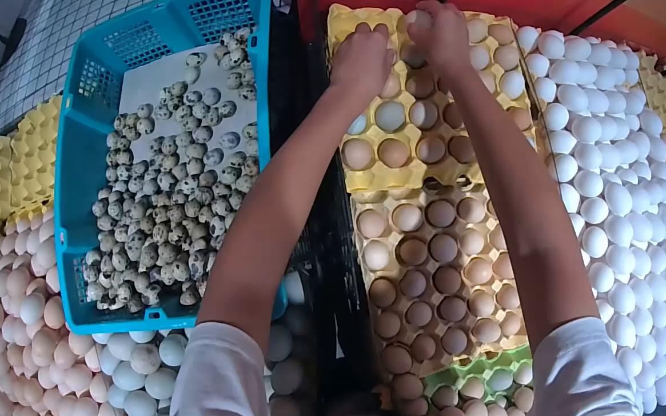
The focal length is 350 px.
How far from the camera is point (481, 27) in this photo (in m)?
0.46

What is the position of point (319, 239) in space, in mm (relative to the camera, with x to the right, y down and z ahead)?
(-21, 51, 570)

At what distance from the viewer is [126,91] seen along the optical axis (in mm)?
536

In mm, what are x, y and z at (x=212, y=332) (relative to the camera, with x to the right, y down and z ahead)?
(-95, 91, 246)

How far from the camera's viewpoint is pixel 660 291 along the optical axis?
362 mm

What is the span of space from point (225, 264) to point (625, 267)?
0.53m

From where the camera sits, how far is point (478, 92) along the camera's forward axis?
33.7 cm

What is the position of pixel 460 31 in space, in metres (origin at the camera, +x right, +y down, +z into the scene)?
(0.142, -0.221, 0.367)

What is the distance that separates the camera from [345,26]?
1.516 feet

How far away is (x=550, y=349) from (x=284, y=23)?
57.1 centimetres

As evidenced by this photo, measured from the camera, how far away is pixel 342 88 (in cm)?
36.9

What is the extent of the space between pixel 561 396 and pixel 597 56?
552mm

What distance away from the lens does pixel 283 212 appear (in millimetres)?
315

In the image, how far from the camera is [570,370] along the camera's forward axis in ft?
0.62

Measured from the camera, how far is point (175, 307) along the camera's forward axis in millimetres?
411
